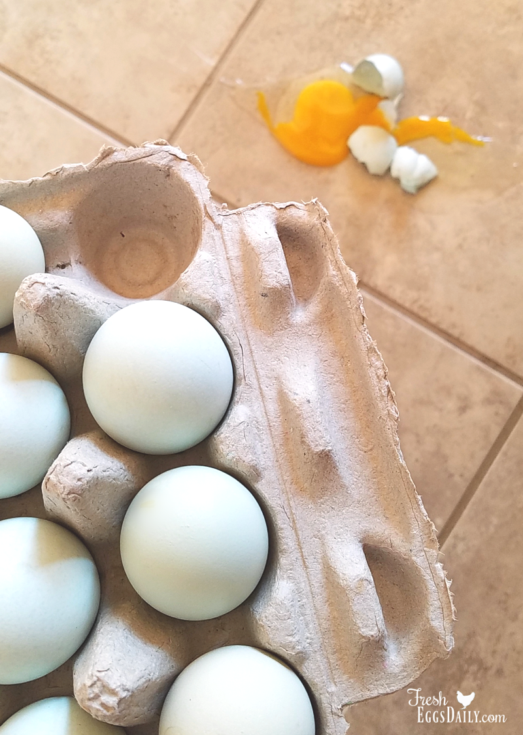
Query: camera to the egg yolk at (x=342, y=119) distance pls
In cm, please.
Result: Roughly 57.2 cm.
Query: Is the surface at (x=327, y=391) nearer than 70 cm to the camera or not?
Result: Yes.
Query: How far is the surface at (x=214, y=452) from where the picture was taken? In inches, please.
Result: It's 14.9 in away.
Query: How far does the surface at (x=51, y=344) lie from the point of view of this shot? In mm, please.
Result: The depth is 374 mm.
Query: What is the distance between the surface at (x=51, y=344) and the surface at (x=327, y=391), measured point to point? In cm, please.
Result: Roughly 12.7 cm in a straight line.
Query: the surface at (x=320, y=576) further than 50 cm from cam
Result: No.
